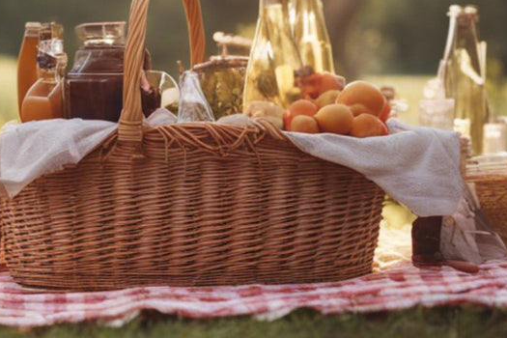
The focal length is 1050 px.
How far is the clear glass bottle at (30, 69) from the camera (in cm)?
335.4
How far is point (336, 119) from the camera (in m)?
2.953
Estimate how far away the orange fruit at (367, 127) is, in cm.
297.5
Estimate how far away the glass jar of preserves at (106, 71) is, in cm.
301.6
